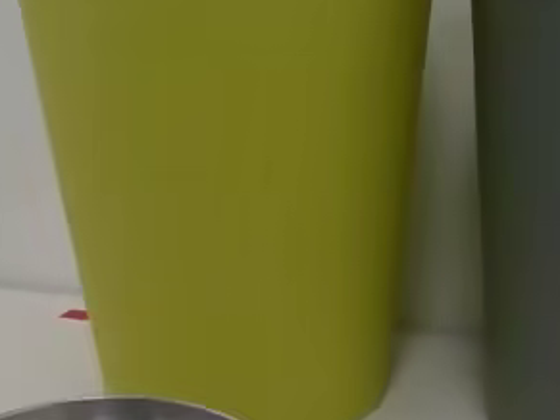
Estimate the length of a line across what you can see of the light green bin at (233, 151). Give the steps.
Actual size ≈ 16.3 cm
Edges: (63, 190), (411, 168)
Apparent size = √((411 - 63)² + (190 - 168)²) = 349 px
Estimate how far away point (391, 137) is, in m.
0.328
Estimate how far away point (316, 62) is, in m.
0.290
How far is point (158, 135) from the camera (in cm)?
30.9
